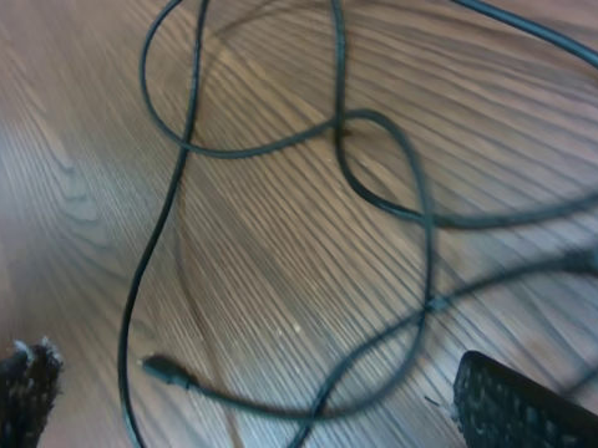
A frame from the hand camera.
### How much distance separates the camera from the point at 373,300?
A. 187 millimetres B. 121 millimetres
A

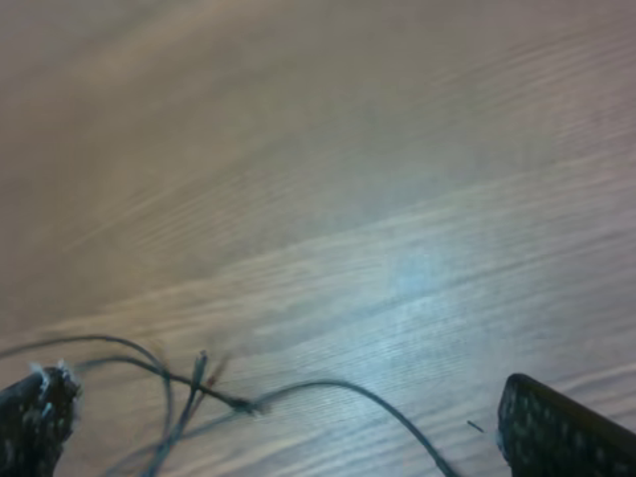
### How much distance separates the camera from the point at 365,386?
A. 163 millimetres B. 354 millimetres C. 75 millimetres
B

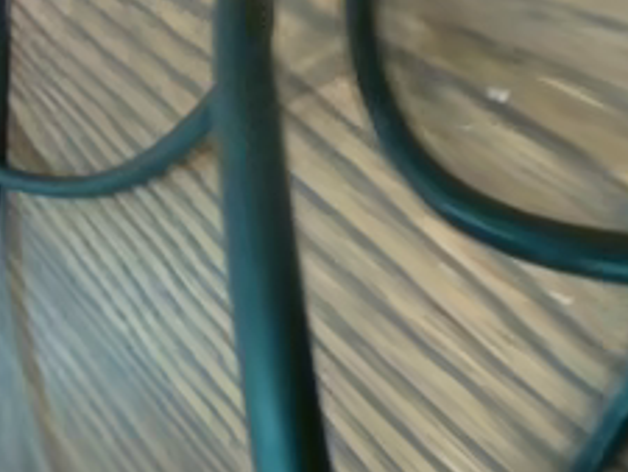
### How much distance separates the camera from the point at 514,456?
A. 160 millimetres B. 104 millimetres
B

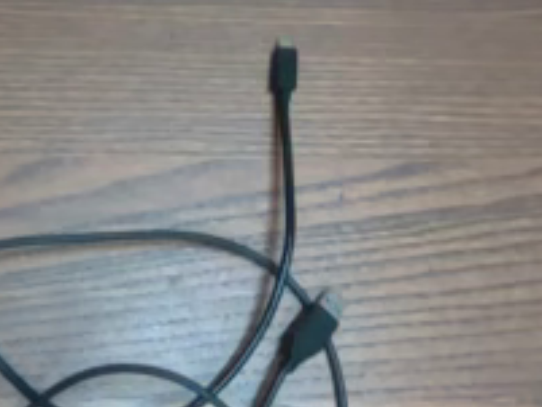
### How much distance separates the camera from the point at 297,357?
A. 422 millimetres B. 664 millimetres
A

